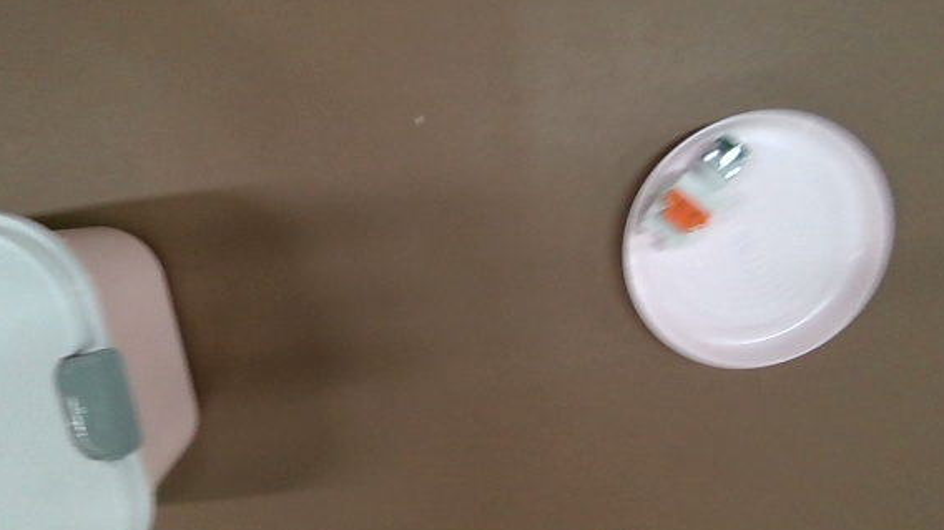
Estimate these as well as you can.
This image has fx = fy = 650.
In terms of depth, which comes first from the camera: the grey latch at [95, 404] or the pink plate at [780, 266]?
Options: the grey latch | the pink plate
the grey latch
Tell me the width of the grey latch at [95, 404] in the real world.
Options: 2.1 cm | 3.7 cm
3.7 cm
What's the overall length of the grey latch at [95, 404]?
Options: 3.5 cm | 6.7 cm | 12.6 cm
6.7 cm
